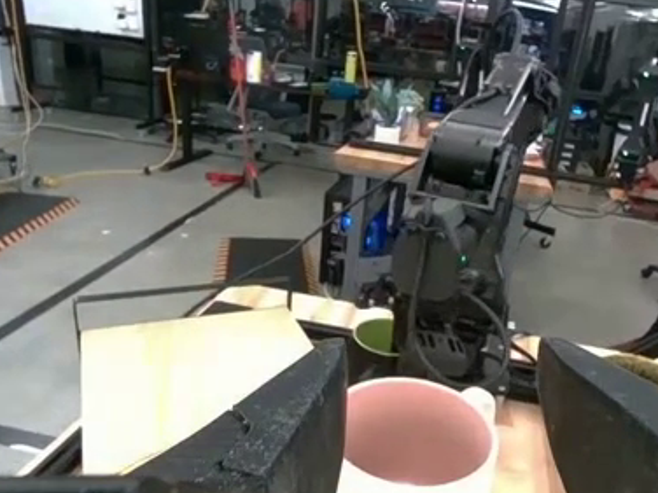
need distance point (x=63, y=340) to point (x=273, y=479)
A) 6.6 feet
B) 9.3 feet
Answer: B
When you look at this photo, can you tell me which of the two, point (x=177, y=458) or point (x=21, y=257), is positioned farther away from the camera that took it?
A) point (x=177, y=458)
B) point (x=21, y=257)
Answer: B
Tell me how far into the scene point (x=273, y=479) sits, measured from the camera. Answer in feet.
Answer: 0.2 feet
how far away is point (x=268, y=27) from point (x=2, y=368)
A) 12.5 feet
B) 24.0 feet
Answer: A
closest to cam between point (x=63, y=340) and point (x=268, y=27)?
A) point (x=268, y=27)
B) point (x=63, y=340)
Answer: B
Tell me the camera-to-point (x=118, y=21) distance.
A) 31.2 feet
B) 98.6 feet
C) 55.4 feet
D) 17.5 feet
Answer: D
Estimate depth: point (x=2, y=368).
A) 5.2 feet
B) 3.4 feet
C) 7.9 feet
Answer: C
